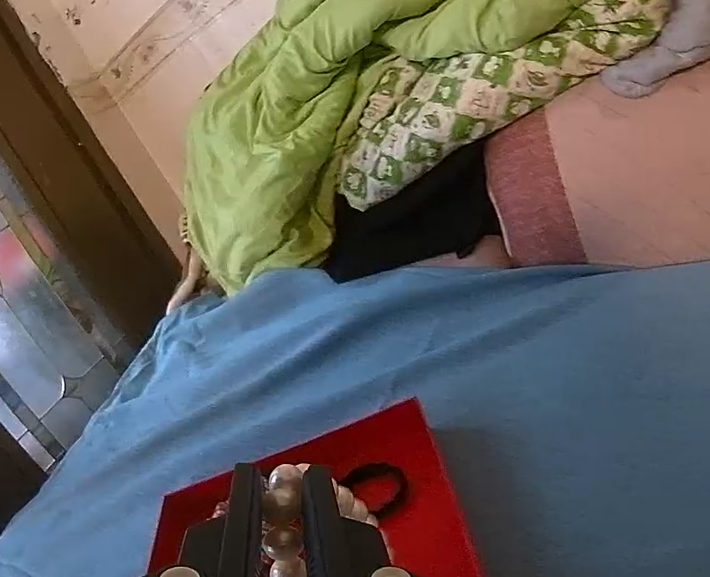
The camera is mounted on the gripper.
How much more distant than the point at (667, 359) is the point at (538, 235)?
=> The gap is 0.201 m.
From the camera, how far is the point at (482, 123)?
=> It's 0.538 m away.
Depth to the point at (431, 161), please.
=> It's roughly 0.593 m from the lens.
In this picture, how far from the camera is the point at (388, 184)?
=> Depth: 0.632 m.
For this image, determine the depth of the point at (266, 463).
=> It's about 0.397 m away.
Tell me the distance from the camera to the point at (264, 230).
=> It's about 0.680 m away.
What's the as-the-crow-flies distance from the point at (667, 359) to the point at (264, 230)?
=> Just about 0.511 m.
